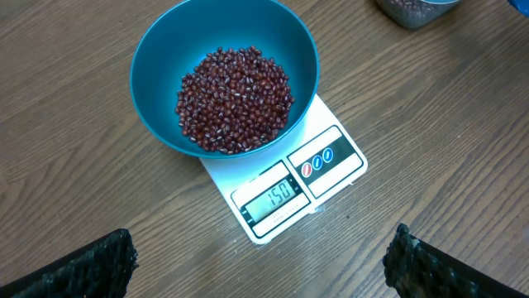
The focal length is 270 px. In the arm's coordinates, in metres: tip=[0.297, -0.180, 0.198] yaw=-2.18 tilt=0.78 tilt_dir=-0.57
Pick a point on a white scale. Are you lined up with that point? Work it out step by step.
White scale: at (276, 182)
Going straight down, the gripper lands at: (270, 241)
Gap right in the picture: about 0.007 m
Gap up in the picture: about 0.060 m
Picture right, in the arm's axes = (cos(yaw), sin(yaw)) = (cos(-2.18), sin(-2.18)) = (-0.572, -0.820)
Picture up, in the arm's axes = (-sin(yaw), cos(yaw)) = (0.820, -0.572)
Move = gap right * picture right + gap up * picture up = 0.007 * (-0.572, -0.820) + 0.060 * (0.820, -0.572) = (0.045, -0.040) m
Goal = tip + move = (0.297, -0.180) + (0.045, -0.040) = (0.342, -0.220) m
Length of the move = sqrt(0.045^2 + (-0.040)^2) = 0.060 m
Lined up (within 0.02 m)? 0.060 >= 0.02, so no
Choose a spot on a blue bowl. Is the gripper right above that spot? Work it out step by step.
Blue bowl: at (204, 25)
Going straight down, the gripper lands at: (270, 241)
Gap right in the picture: about -0.070 m
Gap up in the picture: about 0.216 m
Picture right, in the arm's axes = (cos(yaw), sin(yaw)) = (cos(-2.18), sin(-2.18)) = (-0.572, -0.820)
Picture up, in the arm's axes = (-sin(yaw), cos(yaw)) = (0.820, -0.572)
Move = gap right * picture right + gap up * picture up = -0.070 * (-0.572, -0.820) + 0.216 * (0.820, -0.572) = (0.217, -0.066) m
Goal = tip + move = (0.297, -0.180) + (0.217, -0.066) = (0.514, -0.246) m
Length of the move = sqrt(0.217^2 + (-0.066)^2) = 0.227 m
Lined up (within 0.02 m)? 0.227 >= 0.02, so no
